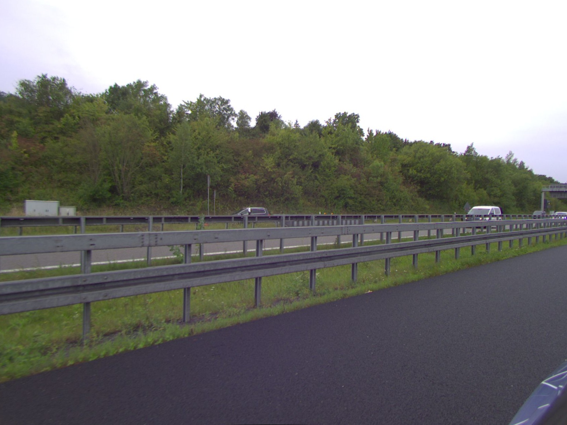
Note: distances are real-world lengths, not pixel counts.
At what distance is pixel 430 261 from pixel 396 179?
2003 inches

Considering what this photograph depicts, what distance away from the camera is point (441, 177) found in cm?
5950

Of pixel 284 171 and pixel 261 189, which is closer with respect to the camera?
pixel 261 189

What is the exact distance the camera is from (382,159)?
54.8 metres

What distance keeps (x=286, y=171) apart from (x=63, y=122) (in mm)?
26358

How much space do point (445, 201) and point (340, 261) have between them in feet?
206

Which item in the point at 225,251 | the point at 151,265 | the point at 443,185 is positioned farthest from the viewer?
the point at 443,185

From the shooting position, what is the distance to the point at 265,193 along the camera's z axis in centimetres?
4313

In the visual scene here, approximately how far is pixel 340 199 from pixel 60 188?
32.4 m

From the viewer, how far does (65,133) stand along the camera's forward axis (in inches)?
1606

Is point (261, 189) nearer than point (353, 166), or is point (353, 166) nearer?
point (261, 189)

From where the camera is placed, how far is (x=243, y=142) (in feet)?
152

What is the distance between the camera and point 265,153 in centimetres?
4288

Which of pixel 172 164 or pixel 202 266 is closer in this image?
pixel 202 266

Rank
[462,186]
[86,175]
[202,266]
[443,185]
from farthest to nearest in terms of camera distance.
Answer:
[462,186] → [443,185] → [86,175] → [202,266]

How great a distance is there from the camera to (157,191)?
1477 inches

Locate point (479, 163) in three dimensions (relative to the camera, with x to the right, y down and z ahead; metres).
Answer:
(44.34, -10.67, 81.36)

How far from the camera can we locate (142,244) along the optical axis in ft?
14.5

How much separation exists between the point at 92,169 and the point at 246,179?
16131 mm

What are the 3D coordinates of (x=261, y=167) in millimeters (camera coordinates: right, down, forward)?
(-2626, -5199, 41821)

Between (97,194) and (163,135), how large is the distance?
14.9m

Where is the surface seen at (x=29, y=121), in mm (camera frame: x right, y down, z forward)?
(-28947, -10011, 38887)

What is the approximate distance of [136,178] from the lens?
117 feet
